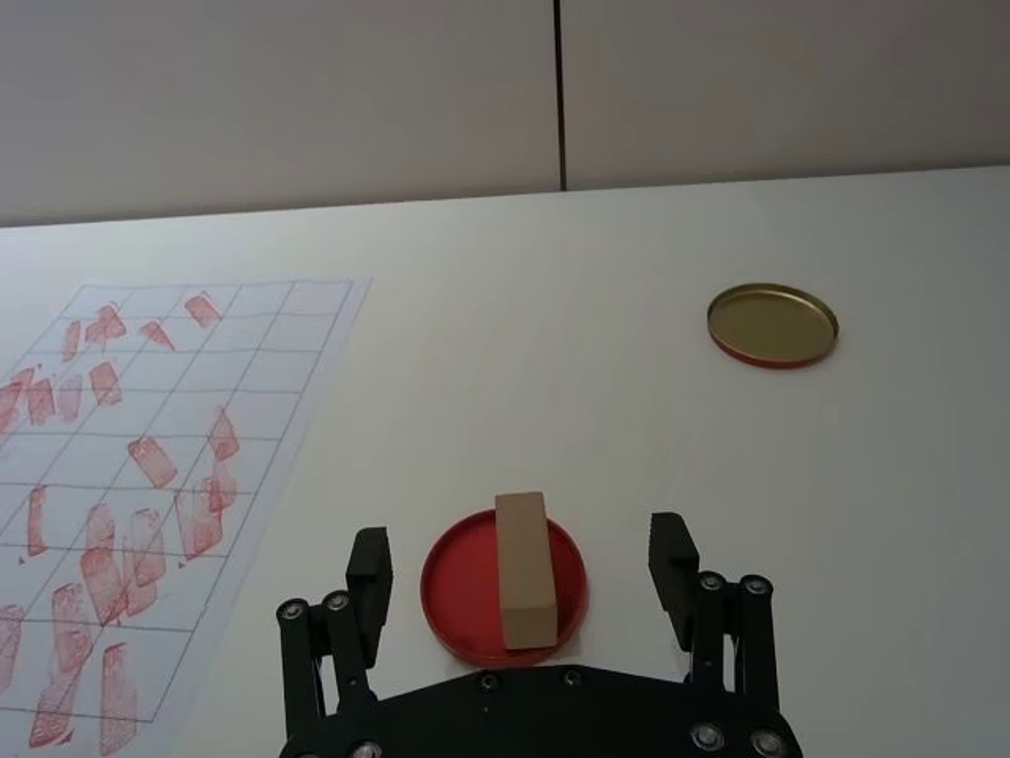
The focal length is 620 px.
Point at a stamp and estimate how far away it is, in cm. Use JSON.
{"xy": [527, 569], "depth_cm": 21.0}
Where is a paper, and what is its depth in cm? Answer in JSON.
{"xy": [267, 379], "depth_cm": 34.5}
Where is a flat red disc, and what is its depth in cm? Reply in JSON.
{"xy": [453, 588], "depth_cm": 24.3}
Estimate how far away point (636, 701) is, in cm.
11.3
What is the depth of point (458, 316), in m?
0.368
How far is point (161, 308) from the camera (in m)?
0.398
